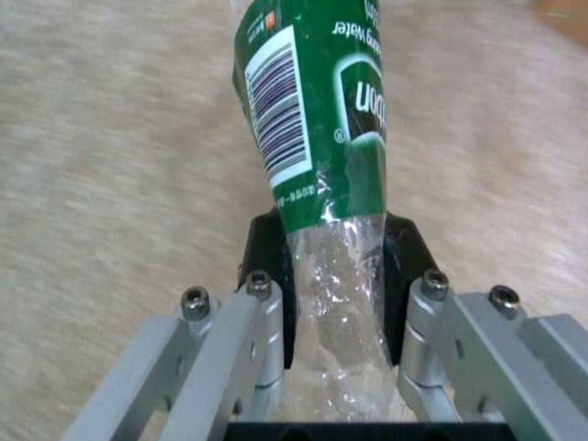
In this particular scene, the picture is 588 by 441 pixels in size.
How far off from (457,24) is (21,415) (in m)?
0.357

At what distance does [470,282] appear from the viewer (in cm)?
24.3

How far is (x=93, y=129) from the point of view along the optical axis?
171mm

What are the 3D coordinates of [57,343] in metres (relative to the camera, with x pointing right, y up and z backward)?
(-0.113, -0.044, -0.154)

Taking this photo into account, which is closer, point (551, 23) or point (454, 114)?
point (454, 114)

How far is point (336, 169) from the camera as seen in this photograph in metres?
0.099

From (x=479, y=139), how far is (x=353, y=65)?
218 millimetres

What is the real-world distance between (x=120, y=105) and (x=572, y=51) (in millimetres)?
431

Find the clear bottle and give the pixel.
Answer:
(325, 177)

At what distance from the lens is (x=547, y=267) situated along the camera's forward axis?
27.4 cm

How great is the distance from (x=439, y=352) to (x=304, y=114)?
0.209 ft

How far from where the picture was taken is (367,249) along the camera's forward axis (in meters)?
0.101

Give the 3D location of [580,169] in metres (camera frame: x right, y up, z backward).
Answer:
(0.284, 0.038, -0.310)

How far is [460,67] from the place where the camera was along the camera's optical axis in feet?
0.891

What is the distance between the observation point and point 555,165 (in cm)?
29.7

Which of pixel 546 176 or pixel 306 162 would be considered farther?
pixel 546 176

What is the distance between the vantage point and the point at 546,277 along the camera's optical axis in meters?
0.272

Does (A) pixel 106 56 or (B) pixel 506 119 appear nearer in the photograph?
(A) pixel 106 56
